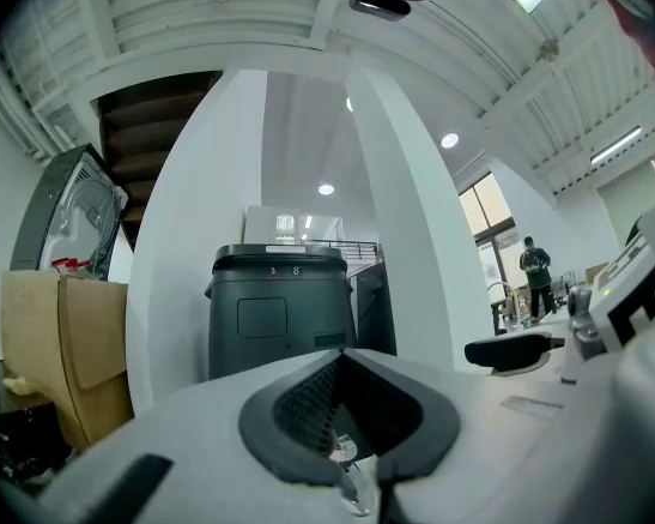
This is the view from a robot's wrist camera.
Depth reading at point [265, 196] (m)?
5.64 m
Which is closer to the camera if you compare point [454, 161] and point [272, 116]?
Point [272, 116]
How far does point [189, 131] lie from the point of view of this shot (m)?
0.59 m
